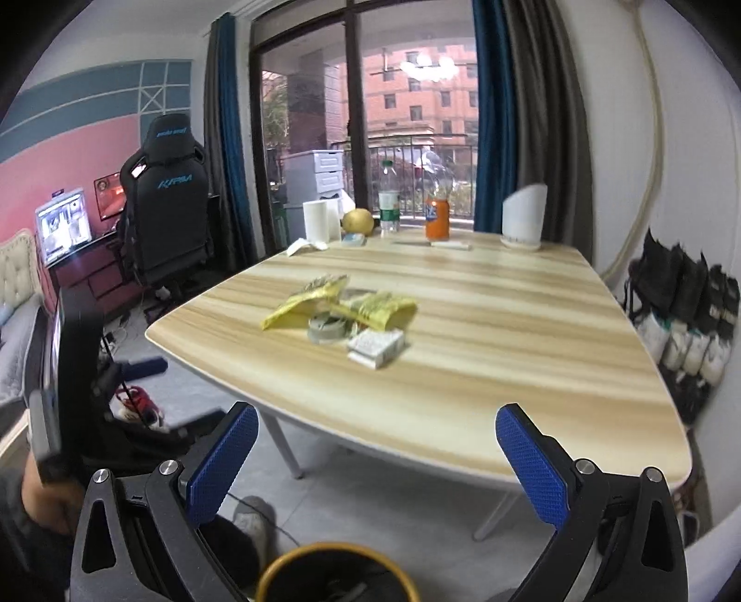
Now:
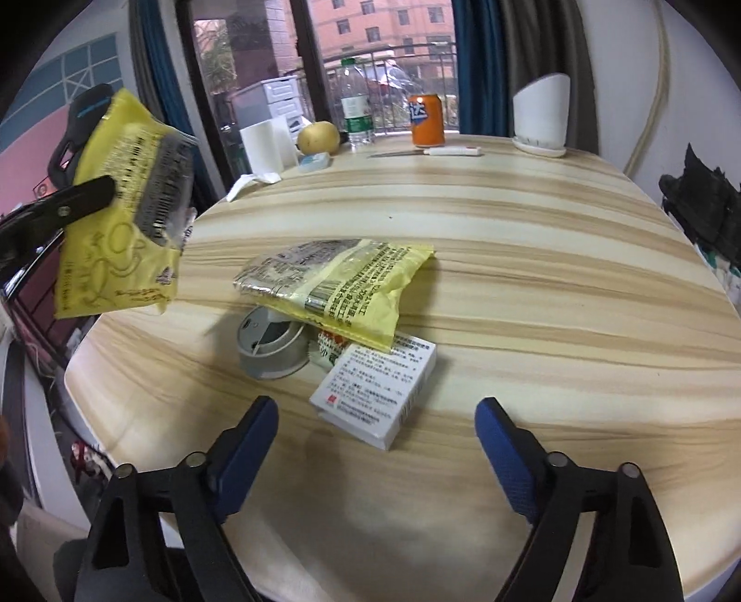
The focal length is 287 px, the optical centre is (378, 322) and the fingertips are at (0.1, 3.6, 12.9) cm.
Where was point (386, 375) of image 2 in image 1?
[380, 339]
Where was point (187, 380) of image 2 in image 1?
[266, 340]
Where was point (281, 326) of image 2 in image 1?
[335, 319]
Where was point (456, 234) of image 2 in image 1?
[434, 297]
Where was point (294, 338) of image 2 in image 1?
[340, 326]
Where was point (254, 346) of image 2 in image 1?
[319, 326]
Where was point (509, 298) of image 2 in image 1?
[453, 326]
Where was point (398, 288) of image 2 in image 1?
[392, 310]
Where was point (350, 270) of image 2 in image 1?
[370, 299]
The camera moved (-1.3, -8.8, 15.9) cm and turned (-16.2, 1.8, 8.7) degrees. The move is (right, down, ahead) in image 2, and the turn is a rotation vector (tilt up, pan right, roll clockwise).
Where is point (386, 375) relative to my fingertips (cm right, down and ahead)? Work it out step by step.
In image 1: (380, 339)
Lens distortion: small
Corrected for the turn = (380, 339) rotated by (16.2, -1.8, -8.7) degrees = (367, 257)
Shift in y = 257 - 375 = -118 px
Pixels from centre = 257 - 322 = -65 px
Depth = (focal length · move down - pixels from centre · move ahead) / shift = (287 · (-8.8) - (-65) · 15.9) / (-118) = (-2525.6 - (-1033.5)) / (-118) = -1492.1 / (-118) = 12.6 cm
Right of the camera = (x - centre x) · depth / focal length = (386 - 378) · 12.6 / 287 = 0.4 cm
Down from the camera = (y - centre y) · depth / focal length = (375 - 322) · 12.6 / 287 = 2.3 cm
Offset = (right, down, depth) - fingertips = (0.4, 2.3, 12.6) - (0.1, 3.6, 12.9) = (0.3, -1.3, -0.3) cm
Between the fingers? maybe
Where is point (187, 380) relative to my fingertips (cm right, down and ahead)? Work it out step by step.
In image 1: (266, 340)
Lens distortion: too large to triangulate
Depth ≈ 16.3 cm
Right of the camera ≈ -13.2 cm
Down from the camera ≈ 4.0 cm
Offset = (right, down, depth) - fingertips = (-13.2, 4.0, 16.3) - (0.1, 3.6, 12.9) = (-13.3, 0.4, 3.4) cm
Between the fingers? no
